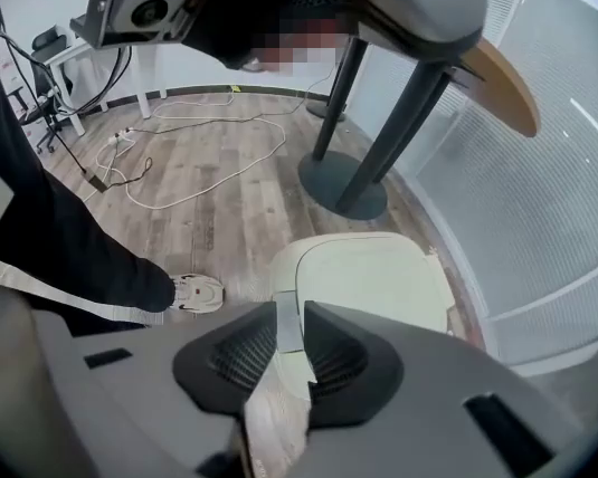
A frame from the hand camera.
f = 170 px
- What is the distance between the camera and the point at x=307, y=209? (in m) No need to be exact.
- Its depth is about 0.75 meters.
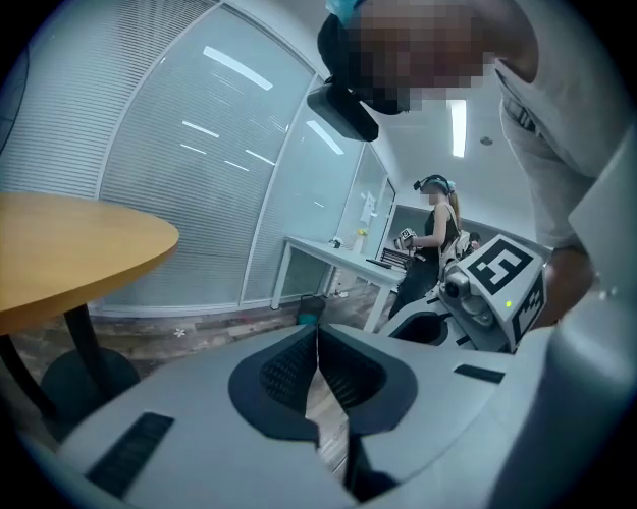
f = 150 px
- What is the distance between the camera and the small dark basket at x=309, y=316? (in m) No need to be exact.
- Its depth is about 1.31 meters.
